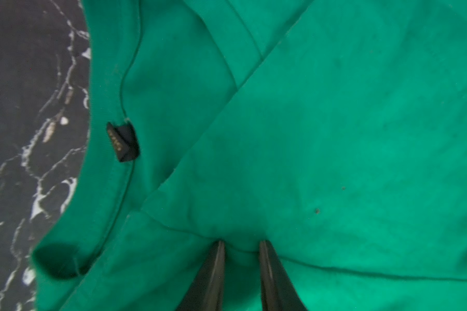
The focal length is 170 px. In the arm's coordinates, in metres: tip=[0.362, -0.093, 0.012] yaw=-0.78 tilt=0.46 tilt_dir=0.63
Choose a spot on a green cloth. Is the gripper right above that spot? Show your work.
Green cloth: pixel (312, 117)
Going straight down, the gripper lands at: (244, 248)
Error right in the picture ≈ 0.036 m
Error up in the picture ≈ 0.068 m
Picture right, in the arm's axes = (cos(yaw), sin(yaw)) = (cos(-0.78), sin(-0.78)) = (0.711, -0.703)
Picture up, in the arm's axes = (-sin(yaw), cos(yaw)) = (0.703, 0.711)
Move = error right × picture right + error up × picture up = 0.036 × (0.711, -0.703) + 0.068 × (0.703, 0.711) = (0.073, 0.023) m
New position = tip + move = (0.362, -0.093) + (0.073, 0.023) = (0.435, -0.070) m
Distance to move = √(0.073² + 0.023²) = 0.077 m
Lined up (within 0.02 m)? 0.077 ≥ 0.02, so no
